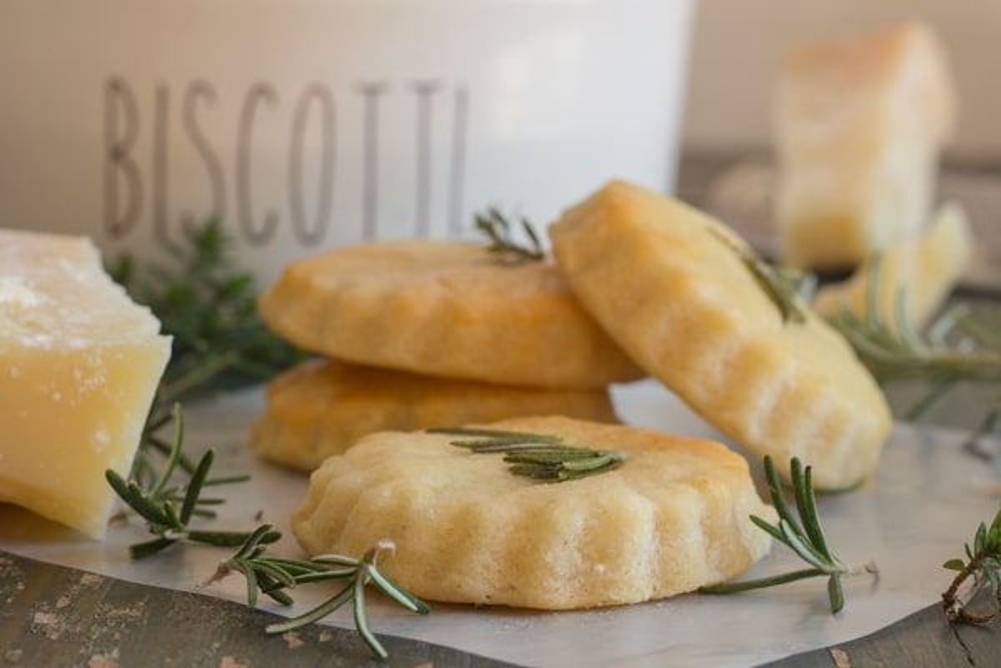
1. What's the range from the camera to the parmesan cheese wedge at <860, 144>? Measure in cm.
53.5
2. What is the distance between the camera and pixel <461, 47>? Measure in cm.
43.7
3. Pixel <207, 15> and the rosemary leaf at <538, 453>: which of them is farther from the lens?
pixel <207, 15>
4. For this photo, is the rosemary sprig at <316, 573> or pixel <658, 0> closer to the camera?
rosemary sprig at <316, 573>
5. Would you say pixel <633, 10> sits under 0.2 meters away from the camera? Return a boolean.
false
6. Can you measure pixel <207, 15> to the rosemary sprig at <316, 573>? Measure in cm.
16.0
